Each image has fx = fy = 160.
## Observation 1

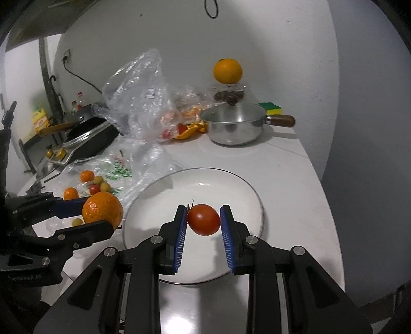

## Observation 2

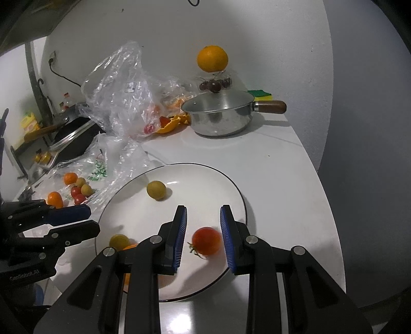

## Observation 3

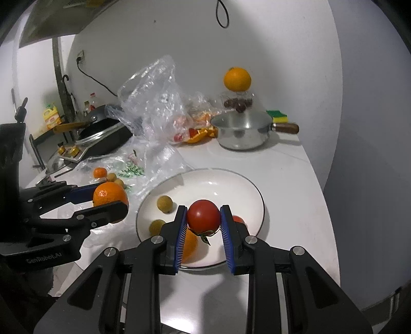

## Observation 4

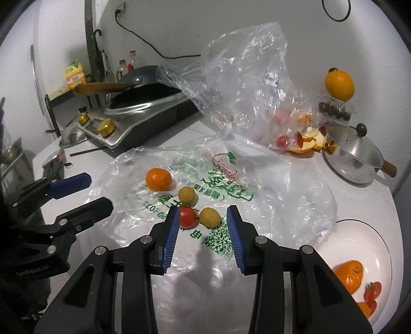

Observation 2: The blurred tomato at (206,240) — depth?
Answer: 13.0 cm
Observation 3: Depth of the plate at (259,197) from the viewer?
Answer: 20.3 cm
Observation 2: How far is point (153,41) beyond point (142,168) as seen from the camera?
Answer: 23.7 cm
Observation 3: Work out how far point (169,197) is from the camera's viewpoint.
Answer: 24.4 cm
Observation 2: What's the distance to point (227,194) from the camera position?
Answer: 17.7 cm
